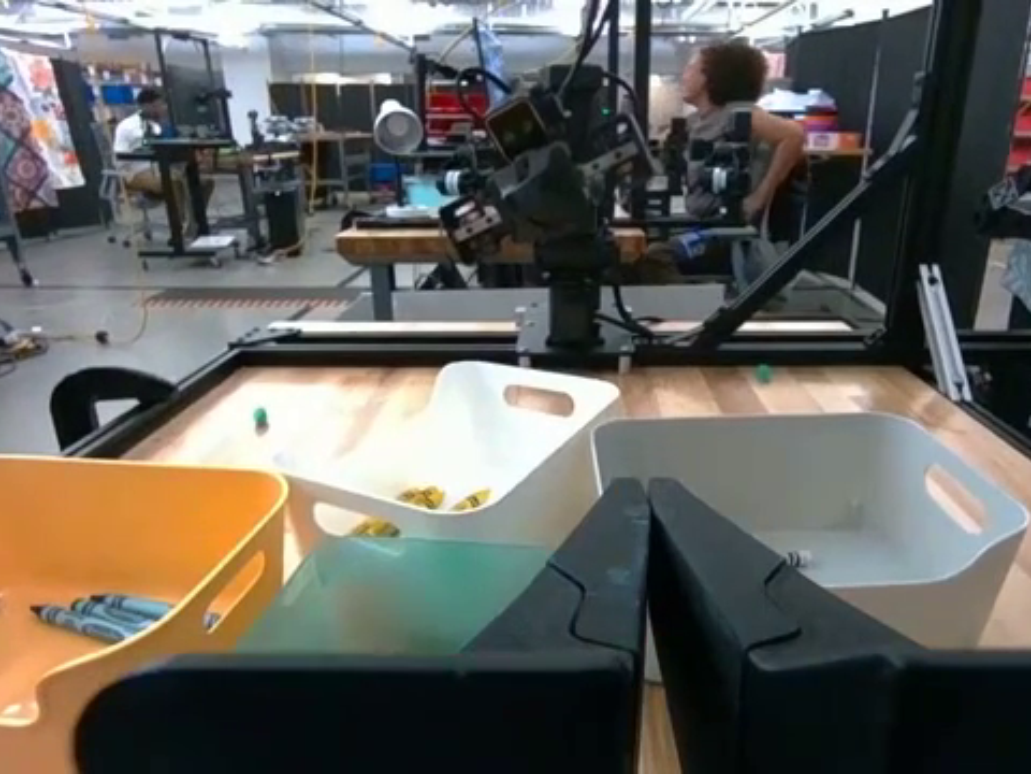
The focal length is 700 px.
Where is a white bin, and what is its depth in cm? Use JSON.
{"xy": [834, 482], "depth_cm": 43.7}
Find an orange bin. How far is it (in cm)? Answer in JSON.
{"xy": [28, 529], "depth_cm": 37.7}
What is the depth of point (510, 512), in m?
0.341
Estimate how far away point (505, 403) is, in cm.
52.6
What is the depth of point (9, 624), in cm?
36.0
